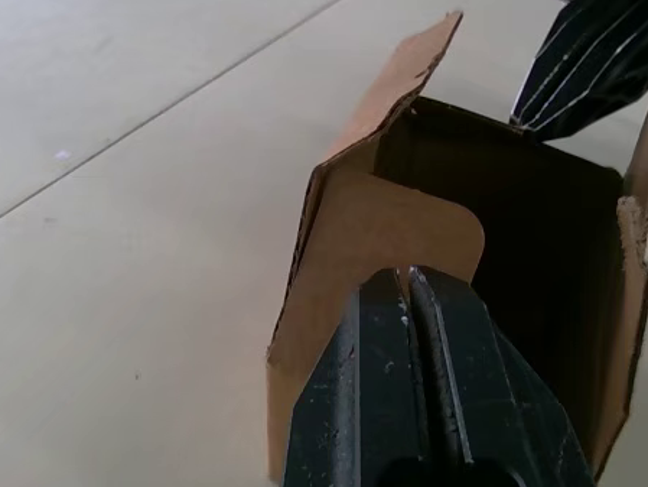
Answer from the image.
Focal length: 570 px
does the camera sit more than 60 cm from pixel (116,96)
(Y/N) N
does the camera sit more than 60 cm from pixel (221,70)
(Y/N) N
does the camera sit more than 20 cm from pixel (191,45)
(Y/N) Y
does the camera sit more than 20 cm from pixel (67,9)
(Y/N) Y
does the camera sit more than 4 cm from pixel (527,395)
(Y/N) Y
